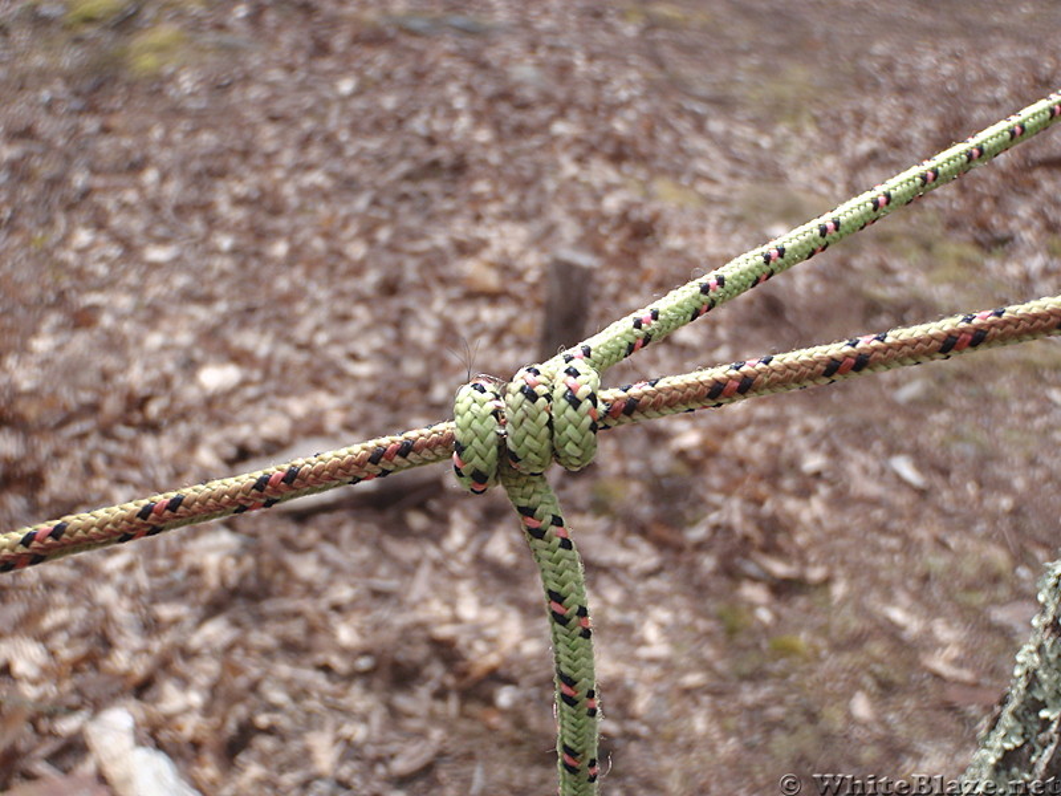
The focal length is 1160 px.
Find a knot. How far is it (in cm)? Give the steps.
Pixel: (525, 422)
Edges: (454, 451), (600, 385)
Apparent span = √((600 − 454)² + (451 − 385)²) = 160 px
True span ≈ 1.4 cm
Depth = focal length × true span ÷ apparent span = 1160 × 1.4 ÷ 160 = 10.2 cm
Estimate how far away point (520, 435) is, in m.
0.10
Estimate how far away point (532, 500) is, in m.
0.10
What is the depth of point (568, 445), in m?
0.10
